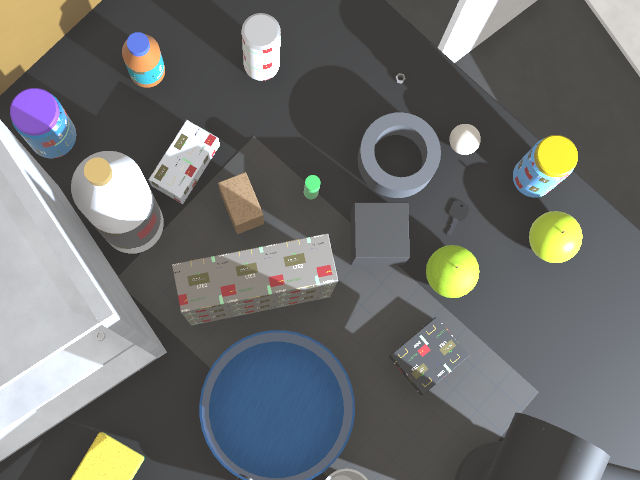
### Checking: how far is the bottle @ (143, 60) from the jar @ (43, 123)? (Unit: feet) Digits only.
0.5

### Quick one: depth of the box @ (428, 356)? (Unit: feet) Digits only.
4.7

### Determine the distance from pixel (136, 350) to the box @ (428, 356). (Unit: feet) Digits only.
1.3

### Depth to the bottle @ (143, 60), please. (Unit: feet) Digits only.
4.6

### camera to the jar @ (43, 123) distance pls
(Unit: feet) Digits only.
4.4

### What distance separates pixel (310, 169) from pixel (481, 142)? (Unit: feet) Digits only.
0.8

